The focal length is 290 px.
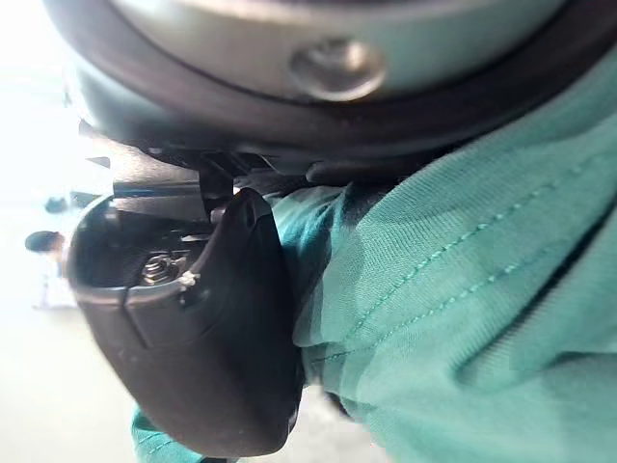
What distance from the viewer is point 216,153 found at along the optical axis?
63 millimetres

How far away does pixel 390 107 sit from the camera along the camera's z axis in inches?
2.03

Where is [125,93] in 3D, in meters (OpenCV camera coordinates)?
(-0.031, -0.024, 0.048)

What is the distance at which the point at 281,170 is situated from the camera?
0.231ft

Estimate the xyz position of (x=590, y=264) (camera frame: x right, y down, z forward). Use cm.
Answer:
(4.4, 0.5, 4.6)

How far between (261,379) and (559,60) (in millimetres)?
83

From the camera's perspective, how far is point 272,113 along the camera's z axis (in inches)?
2.01

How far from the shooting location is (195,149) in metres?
0.061

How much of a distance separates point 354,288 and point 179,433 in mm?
50

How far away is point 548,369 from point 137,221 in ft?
0.273

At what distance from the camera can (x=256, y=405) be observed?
65 millimetres

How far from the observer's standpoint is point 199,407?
62mm

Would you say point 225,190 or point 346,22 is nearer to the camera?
point 346,22

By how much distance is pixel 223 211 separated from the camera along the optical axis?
63 millimetres

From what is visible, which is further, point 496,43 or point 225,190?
point 225,190

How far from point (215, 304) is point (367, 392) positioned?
1.58 inches

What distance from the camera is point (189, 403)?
0.201 ft

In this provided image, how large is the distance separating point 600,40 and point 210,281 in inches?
2.98

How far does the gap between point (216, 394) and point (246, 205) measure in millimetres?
40

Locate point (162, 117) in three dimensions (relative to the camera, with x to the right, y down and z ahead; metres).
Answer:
(-0.026, -0.020, 0.050)

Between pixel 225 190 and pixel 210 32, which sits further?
pixel 225 190
